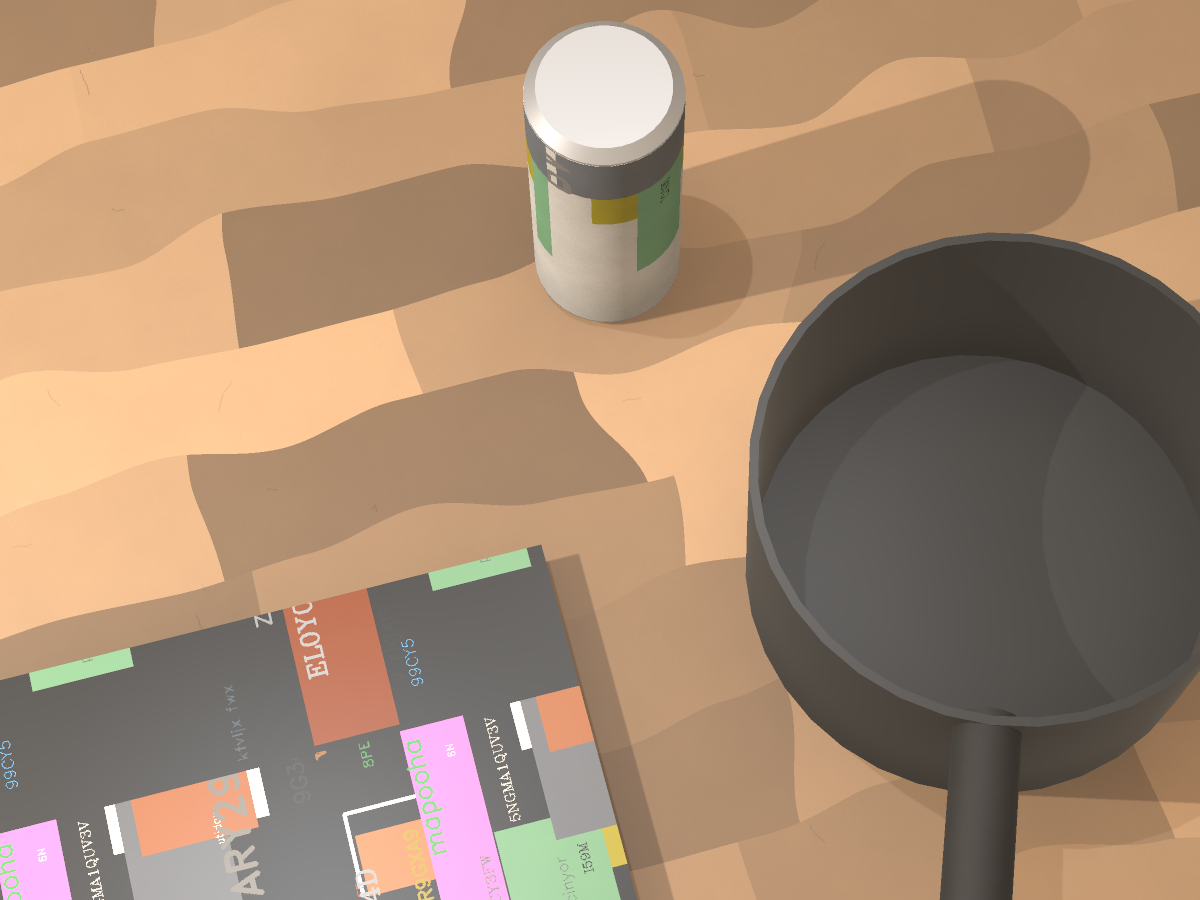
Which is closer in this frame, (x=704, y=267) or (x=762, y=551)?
(x=762, y=551)

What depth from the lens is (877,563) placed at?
0.991 m

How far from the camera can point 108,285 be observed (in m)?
1.038

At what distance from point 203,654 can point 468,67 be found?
0.252m

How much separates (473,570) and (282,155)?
186mm

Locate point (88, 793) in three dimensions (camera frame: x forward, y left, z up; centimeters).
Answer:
(95.4, 17.3, -11.6)

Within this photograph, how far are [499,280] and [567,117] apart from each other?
137mm

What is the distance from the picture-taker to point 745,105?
1062mm

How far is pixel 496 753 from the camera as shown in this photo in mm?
957

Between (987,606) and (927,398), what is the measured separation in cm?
8.1

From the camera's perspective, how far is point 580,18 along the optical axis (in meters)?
1.076

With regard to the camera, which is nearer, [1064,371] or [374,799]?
[374,799]

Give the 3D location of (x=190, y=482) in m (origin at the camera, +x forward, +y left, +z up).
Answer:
(1.009, 0.147, -0.012)

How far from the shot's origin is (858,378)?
101.1 centimetres

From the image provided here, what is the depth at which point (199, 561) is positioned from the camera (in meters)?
0.998

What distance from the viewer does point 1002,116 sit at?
1.059 metres

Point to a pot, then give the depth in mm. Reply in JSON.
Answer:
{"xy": [982, 522], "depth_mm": 996}

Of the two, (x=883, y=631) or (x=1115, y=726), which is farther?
(x=883, y=631)
